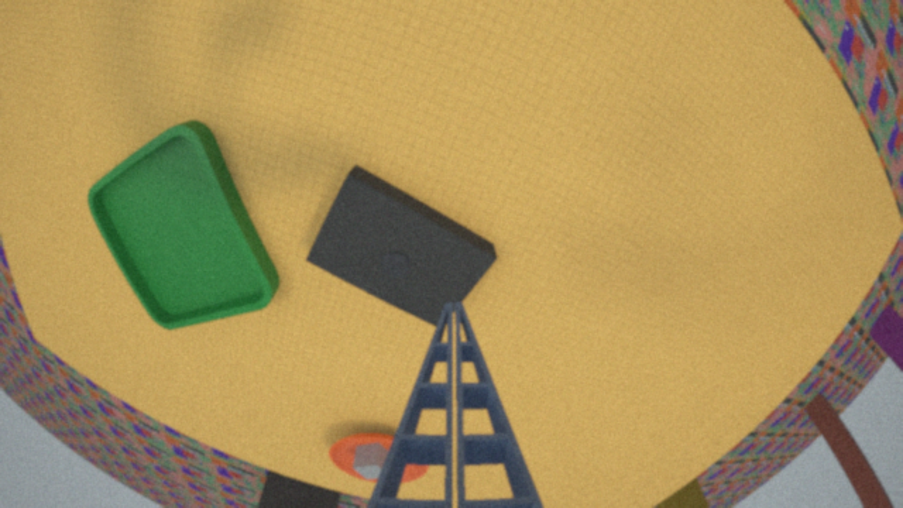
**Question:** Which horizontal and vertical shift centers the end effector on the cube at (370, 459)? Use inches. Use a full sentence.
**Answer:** You point straight at the cube at (370, 459) after moving 3.8 inches to the left and 12.7 inches down.

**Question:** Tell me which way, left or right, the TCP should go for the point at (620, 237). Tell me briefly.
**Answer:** The point at (620, 237) lies to the gripper's right.

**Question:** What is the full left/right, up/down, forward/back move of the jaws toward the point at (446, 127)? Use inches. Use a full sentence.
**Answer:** The displacement from the fingertips to the point at (446, 127) in the end-effector frame is 0.2 inches to the left, 1.3 inches up and 5.7 inches forward.

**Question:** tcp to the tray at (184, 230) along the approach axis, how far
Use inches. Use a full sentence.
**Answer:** Moving straight along its axis, the tool tip reaches the level of the tray after 5.4 inches.

